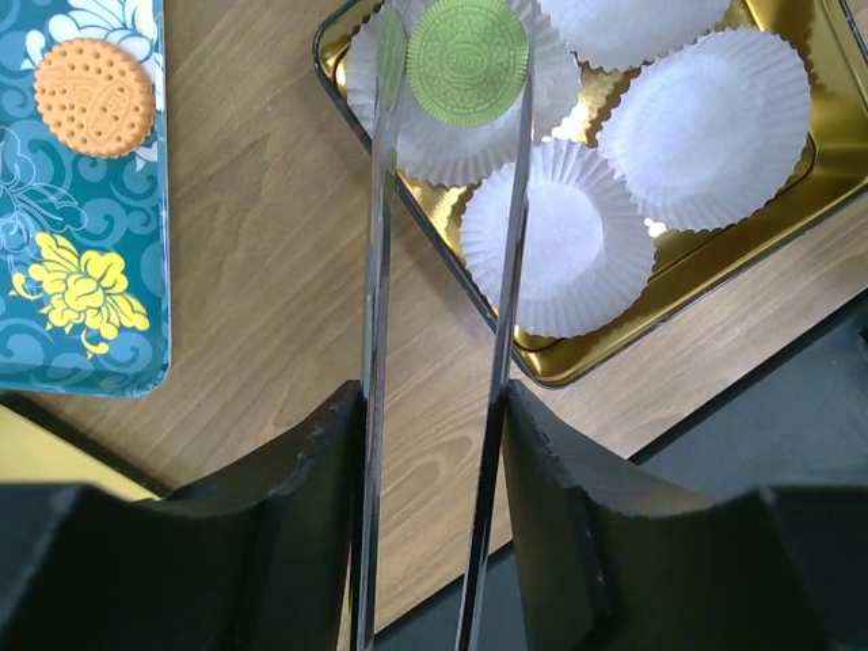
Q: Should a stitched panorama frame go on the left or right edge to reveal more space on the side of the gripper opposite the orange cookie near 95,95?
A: Right.
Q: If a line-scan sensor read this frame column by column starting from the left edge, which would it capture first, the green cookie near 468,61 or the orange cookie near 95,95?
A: The orange cookie.
